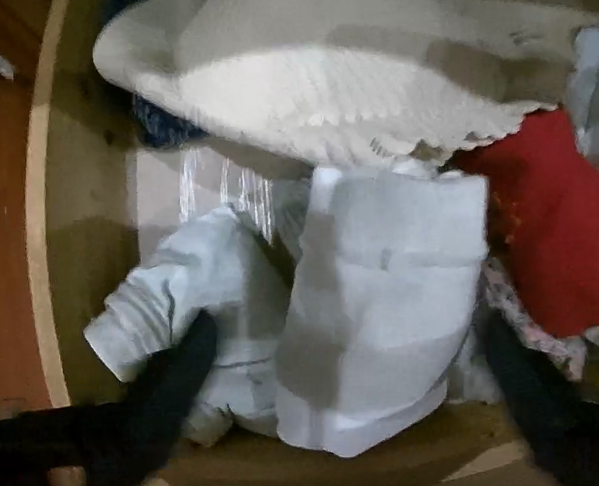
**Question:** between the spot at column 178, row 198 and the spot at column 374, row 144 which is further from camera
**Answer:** the spot at column 178, row 198

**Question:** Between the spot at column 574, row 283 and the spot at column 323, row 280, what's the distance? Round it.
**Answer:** ~4 in

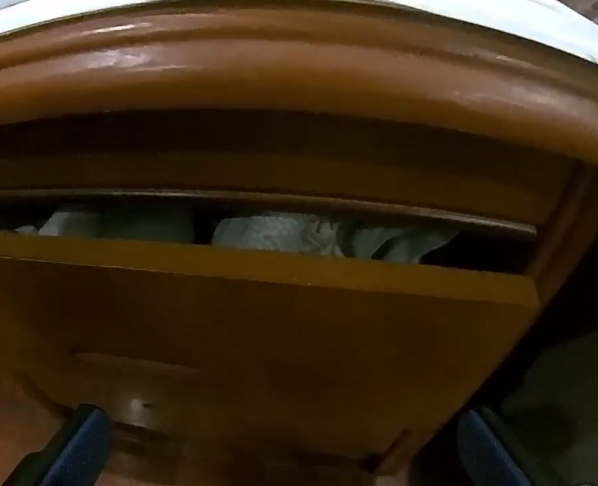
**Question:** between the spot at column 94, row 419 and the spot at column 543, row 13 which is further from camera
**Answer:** the spot at column 543, row 13

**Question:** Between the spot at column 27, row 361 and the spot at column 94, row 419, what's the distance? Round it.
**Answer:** ~9 in

